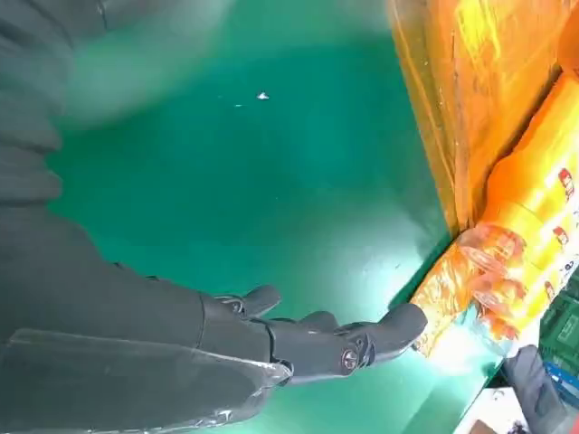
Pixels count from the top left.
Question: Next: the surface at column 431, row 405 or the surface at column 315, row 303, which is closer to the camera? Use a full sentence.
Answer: Between the surface at column 431, row 405 and the surface at column 315, row 303, the one more in the foreground is the surface at column 315, row 303.

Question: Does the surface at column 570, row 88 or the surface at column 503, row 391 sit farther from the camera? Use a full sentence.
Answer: Depth comparison of the surface at column 570, row 88 and the surface at column 503, row 391: the farther is the surface at column 503, row 391.

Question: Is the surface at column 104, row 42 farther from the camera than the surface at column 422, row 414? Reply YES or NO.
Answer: NO.

